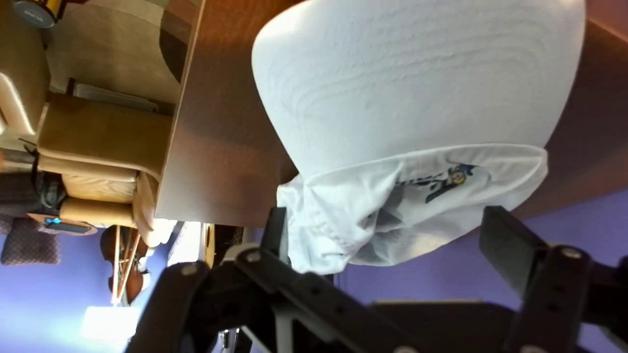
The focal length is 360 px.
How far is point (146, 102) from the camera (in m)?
2.532
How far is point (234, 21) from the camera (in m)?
0.150
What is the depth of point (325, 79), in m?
0.141
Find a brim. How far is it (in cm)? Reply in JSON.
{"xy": [393, 77], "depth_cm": 13.6}
